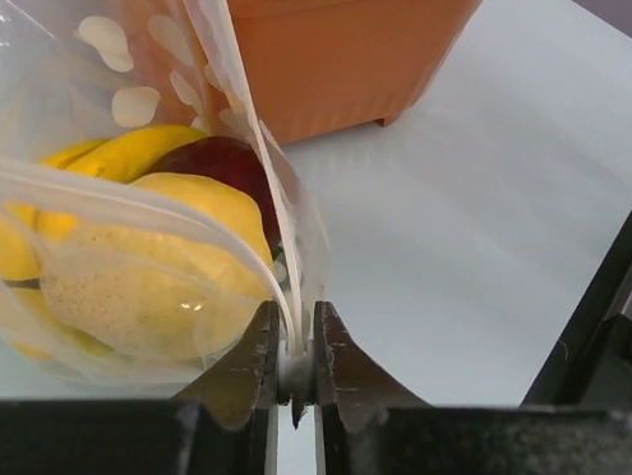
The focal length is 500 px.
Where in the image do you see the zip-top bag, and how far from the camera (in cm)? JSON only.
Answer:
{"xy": [134, 106], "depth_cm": 25.9}

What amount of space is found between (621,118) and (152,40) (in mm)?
453

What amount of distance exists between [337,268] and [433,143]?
15.2 cm

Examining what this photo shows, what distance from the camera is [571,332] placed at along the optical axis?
373mm

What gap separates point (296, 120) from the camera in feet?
1.15

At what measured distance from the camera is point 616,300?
0.39m

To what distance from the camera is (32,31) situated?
21.8cm

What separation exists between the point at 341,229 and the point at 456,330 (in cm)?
11.1

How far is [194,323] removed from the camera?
6.78 inches

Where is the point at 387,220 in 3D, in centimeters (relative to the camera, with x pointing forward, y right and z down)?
(38.8, 5.5, -1.4)

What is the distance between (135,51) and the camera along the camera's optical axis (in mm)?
241

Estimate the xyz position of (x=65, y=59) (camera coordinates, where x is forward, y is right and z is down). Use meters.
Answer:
(0.232, -0.118, -0.084)

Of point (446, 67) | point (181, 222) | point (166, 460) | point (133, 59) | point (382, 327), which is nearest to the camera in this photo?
point (166, 460)

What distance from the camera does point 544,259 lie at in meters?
0.40

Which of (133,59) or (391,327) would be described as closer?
(133,59)

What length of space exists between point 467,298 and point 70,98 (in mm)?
287

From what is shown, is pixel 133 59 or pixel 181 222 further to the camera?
pixel 133 59

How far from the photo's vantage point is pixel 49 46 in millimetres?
226
